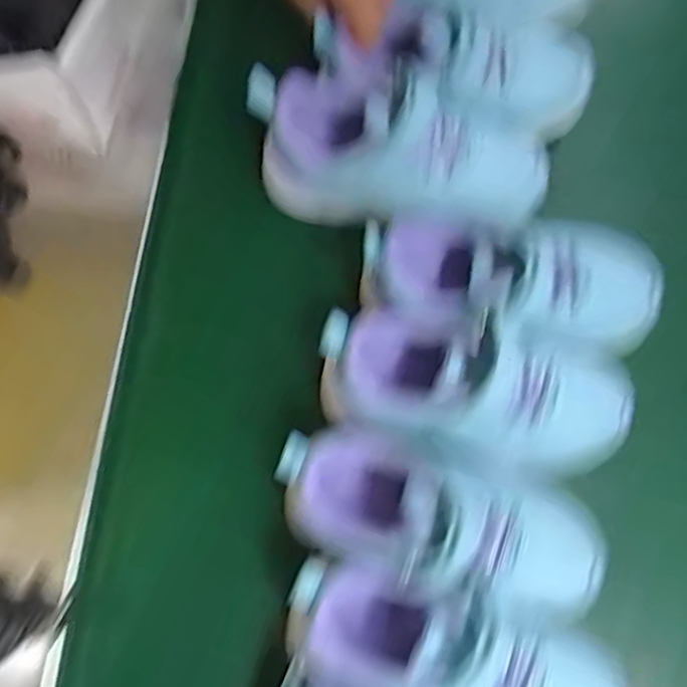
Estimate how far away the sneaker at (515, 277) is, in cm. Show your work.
Opposite edges: (363, 240), (662, 301)
Real size parallel to the image plane ≈ 18.4 cm
Size in pixels = √((662 − 363)² + (301 − 240)²) = 305 px
Focal length ≈ 660 px
Depth = focal length × real size ÷ size in pixels = 660 × 18.4 ÷ 305 = 39.8 cm
